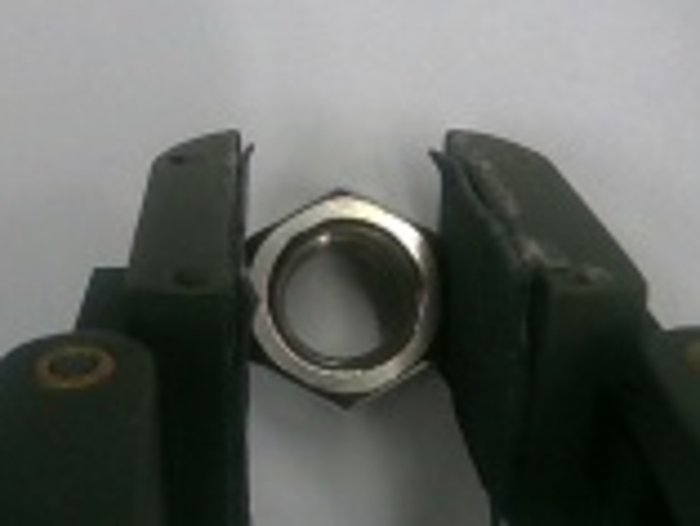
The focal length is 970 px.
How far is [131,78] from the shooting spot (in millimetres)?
116

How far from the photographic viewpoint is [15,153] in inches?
4.51

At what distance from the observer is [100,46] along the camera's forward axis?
117 mm

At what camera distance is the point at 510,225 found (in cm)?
8.3

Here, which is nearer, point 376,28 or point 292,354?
point 292,354

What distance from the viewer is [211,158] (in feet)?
0.323

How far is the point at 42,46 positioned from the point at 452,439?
0.068 metres

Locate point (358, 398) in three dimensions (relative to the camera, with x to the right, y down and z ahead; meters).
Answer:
(0.001, 0.012, 0.087)

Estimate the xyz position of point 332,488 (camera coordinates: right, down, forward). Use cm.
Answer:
(-0.2, 2.5, 10.7)

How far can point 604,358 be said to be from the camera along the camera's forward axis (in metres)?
0.076

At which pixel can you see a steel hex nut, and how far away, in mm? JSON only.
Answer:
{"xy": [341, 296], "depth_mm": 98}

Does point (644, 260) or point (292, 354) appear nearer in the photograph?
point (292, 354)

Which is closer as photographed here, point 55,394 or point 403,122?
point 55,394

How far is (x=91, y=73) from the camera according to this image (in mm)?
116

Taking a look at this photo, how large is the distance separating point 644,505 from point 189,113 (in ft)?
0.224

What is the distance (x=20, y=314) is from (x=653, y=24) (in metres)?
0.081

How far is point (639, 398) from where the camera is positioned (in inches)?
2.91

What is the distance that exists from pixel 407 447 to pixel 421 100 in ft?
0.131
